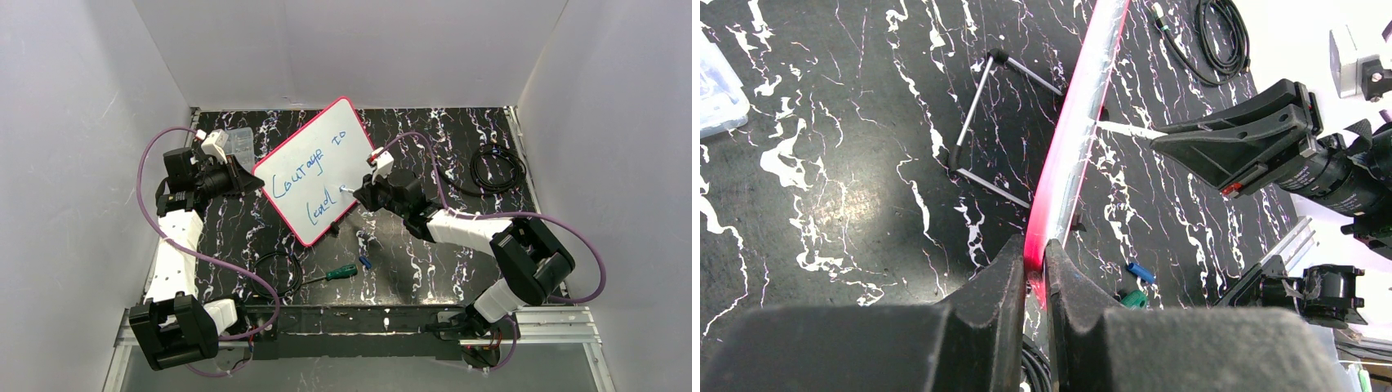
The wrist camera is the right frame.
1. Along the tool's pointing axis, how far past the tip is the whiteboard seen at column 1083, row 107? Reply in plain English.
Along the gripper's pointing direction, the whiteboard seen at column 1083, row 107 lies ahead of the fingertips by 0.024 m.
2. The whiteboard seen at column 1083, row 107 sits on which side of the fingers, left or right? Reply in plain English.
Relative to the end effector, the whiteboard seen at column 1083, row 107 falls on the right.
